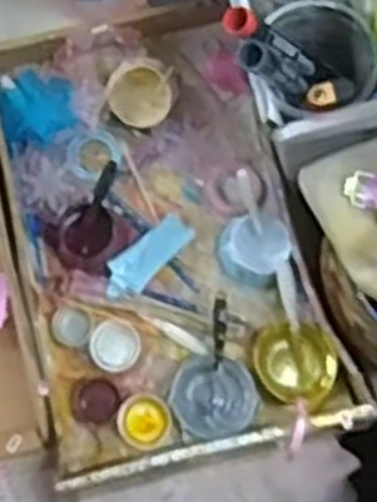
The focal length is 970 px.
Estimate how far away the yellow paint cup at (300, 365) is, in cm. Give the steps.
Opposite edges: (251, 363), (339, 363)
True span ≈ 5.6 cm
Span in pixels = 339 - 251 = 88 px
Depth = focal length * true span / span in pixels = 970 * 5.6 / 88 = 61.7 cm
